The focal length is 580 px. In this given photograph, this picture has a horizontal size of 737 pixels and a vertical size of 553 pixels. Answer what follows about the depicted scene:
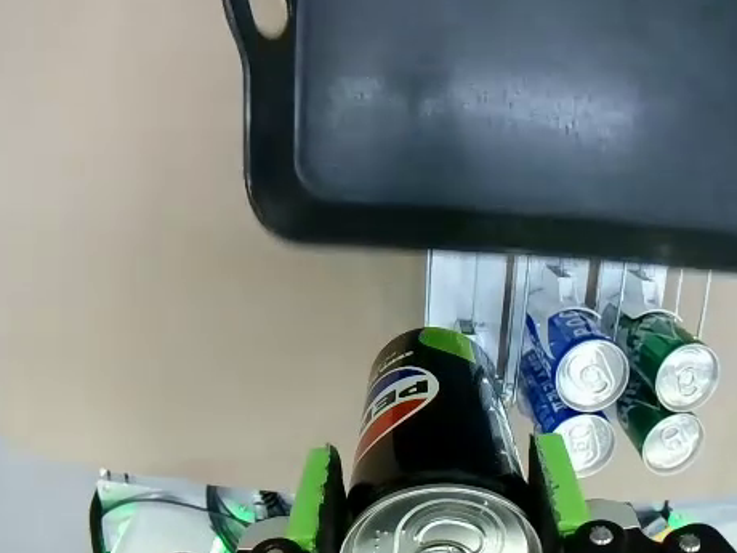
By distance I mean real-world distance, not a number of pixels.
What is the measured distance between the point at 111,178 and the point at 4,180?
0.437ft

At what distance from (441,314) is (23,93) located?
46.2cm

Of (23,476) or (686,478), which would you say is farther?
(23,476)

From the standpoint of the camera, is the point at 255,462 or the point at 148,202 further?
the point at 255,462

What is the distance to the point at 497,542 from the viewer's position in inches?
4.88

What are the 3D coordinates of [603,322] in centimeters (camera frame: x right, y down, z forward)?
(20.9, 3.9, 48.6)

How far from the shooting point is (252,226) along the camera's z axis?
19.85 inches

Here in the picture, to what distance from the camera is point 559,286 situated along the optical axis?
0.489m

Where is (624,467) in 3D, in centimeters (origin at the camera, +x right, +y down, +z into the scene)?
(26.3, 19.3, 53.2)

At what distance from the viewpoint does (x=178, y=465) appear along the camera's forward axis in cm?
57.1

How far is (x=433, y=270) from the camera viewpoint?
1.626 feet

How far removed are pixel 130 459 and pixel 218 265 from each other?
24.8cm

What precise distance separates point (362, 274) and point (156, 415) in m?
0.263

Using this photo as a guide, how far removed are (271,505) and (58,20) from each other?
0.636m

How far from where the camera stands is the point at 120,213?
509 mm

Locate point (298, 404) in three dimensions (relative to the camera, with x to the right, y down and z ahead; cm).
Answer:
(-6.8, 12.2, 54.2)

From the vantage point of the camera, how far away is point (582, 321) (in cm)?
41.1

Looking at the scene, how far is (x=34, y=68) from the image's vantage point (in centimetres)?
47.9

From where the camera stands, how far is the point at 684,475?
20.85 inches

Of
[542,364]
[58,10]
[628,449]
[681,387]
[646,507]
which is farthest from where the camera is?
[646,507]

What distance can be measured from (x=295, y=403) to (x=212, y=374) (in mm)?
86

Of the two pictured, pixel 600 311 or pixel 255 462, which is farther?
pixel 255 462

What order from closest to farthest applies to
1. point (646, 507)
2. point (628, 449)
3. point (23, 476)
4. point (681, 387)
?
point (681, 387) < point (628, 449) < point (646, 507) < point (23, 476)
